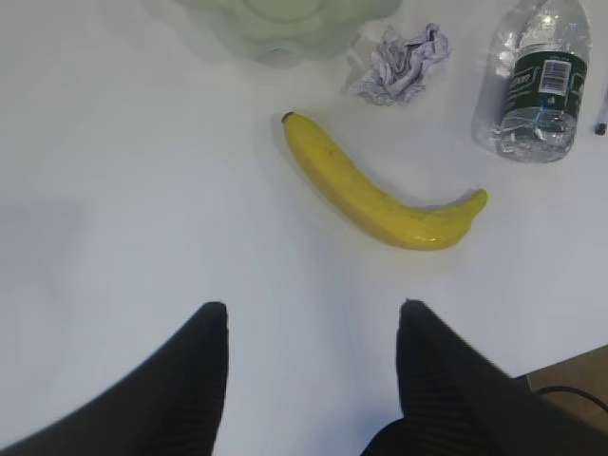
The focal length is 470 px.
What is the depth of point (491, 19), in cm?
46.6
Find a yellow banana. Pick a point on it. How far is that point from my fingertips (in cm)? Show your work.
Where the fingertips would meet: pixel (313, 335), depth ≈ 12.0 cm
Yellow banana: pixel (375, 188), depth ≈ 39.4 cm
Forward = object depth - fingertip depth = 39.4 - 12.0 = 27.4 cm
Right of the fingertips ≈ 5.8 cm
Down from the fingertips ≈ -5.2 cm
Distance = sqrt(forward^2 + right^2 + down^2) = sqrt(27.4^2 + 5.8^2 + (-5.2)^2) = 28.5 cm
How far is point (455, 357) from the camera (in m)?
0.089
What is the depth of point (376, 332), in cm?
41.1
